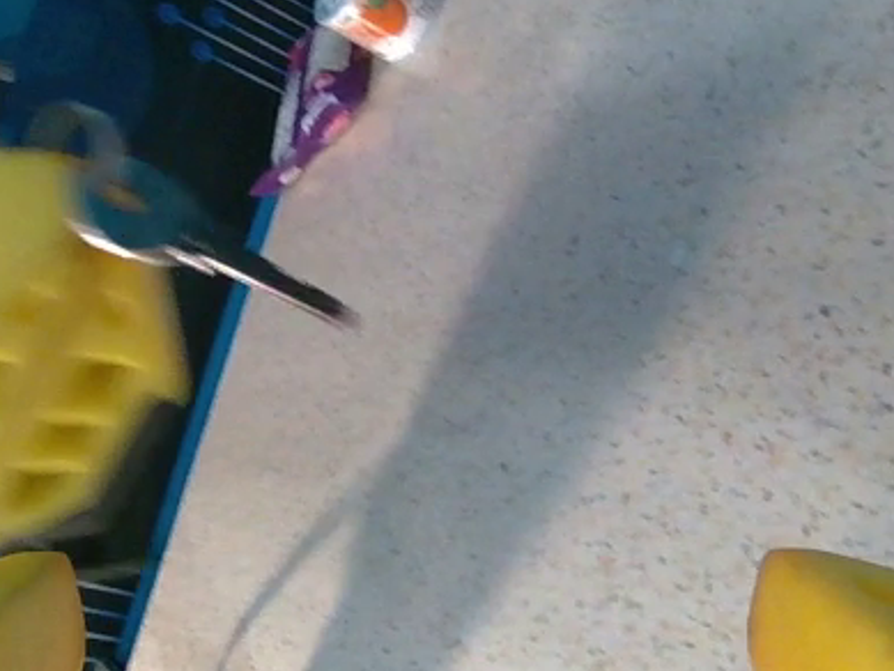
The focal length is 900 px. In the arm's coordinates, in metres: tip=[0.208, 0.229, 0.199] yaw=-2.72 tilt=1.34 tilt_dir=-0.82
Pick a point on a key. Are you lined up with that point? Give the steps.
Key: at (159, 228)
Going straight down, the gripper lands: right of the picture
Error right in the picture ≈ -0.012 m
Error up in the picture ≈ 0.045 m
Picture right, in the arm's axes = (cos(yaw), sin(yaw)) = (cos(-2.72), sin(-2.72)) = (-0.912, -0.409)
Picture up, in the arm's axes = (-sin(yaw), cos(yaw)) = (0.409, -0.912)
Move = error right * picture right + error up * picture up = -0.012 * (-0.912, -0.409) + 0.045 * (0.409, -0.912) = (0.029, -0.036) m
Target = tip + move = (0.208, 0.229) + (0.029, -0.036) = (0.237, 0.193) m
Distance to move = sqrt(0.029^2 + (-0.036)^2) = 0.046 m
Lined up (within 0.02 m)? 0.046 >= 0.02, so no
